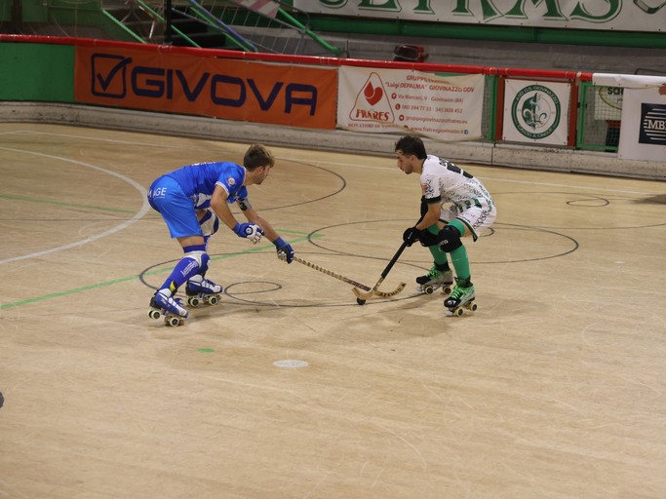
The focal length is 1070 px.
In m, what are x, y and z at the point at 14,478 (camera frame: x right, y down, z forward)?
(-1.67, 1.20, 5.61)

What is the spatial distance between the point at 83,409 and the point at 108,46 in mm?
13939

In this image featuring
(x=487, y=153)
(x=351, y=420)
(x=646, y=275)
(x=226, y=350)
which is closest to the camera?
(x=351, y=420)

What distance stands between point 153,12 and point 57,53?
11.3 feet

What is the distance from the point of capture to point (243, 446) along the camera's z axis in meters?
6.08

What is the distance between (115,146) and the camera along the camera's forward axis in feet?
58.1

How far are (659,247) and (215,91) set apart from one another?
9.59m

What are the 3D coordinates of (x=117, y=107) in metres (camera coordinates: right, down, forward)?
(-3.99, -2.63, 19.80)

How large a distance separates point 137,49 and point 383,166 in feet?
18.1

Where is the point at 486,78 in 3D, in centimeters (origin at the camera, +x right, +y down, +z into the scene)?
(237, -265, 1649)

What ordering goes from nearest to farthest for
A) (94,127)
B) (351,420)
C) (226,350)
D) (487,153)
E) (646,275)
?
1. (351,420)
2. (226,350)
3. (646,275)
4. (487,153)
5. (94,127)

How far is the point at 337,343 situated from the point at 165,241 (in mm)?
3839

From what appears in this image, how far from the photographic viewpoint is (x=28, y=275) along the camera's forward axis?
32.2ft

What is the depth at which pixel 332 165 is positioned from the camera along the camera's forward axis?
16.6 meters

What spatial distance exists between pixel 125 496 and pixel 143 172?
34.5 feet

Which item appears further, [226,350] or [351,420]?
[226,350]

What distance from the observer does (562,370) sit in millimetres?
7532

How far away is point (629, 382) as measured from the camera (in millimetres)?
7317

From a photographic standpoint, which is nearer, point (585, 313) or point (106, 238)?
point (585, 313)

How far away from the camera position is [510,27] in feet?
78.2

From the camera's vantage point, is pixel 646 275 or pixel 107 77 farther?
pixel 107 77

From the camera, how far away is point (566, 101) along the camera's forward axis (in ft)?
52.3

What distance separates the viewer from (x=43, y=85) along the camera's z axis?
20.2 metres
